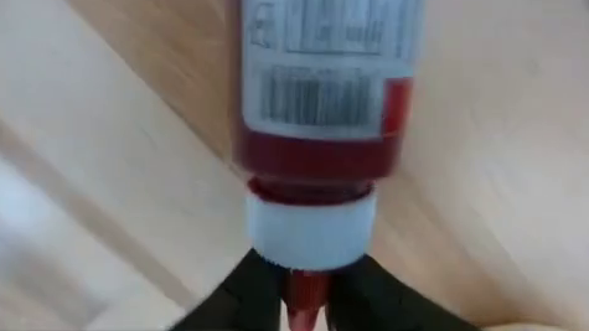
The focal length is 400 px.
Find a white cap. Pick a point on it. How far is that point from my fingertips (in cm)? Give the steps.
Where the fingertips would meet: at (304, 255), depth ~ 10.9 cm
White cap: at (310, 225), depth ~ 8.2 cm
Forward = object depth - fingertip depth = 8.2 - 10.9 = -2.7 cm
Right of the fingertips ~ -0.1 cm
Down from the fingertips ~ -1.1 cm
Total distance = sqrt(forward**2 + right**2 + down**2) = sqrt((-2.7)**2 + (-0.1)**2 + (-1.1)**2) = 2.9 cm
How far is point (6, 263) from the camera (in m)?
0.122
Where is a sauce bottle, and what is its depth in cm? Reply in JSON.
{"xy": [326, 83], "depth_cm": 7.2}
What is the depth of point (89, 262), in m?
0.122
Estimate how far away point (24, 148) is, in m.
0.107
